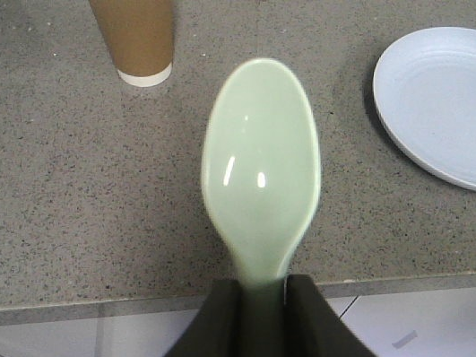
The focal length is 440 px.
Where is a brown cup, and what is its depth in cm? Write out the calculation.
Position in the image: (135, 26)
Edge pixels: (107, 43), (172, 43)
Span in pixels = 172 − 107 = 65 px
True span ≈ 6.2 cm
Distance = focal length × true span / span in pixels = 440 × 6.2 / 65 = 42.0 cm
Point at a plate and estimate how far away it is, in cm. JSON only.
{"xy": [465, 99], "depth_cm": 48.6}
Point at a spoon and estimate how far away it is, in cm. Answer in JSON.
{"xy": [261, 156], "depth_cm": 12.5}
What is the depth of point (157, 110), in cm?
45.8
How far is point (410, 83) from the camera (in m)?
0.489
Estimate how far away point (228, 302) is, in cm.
10.0
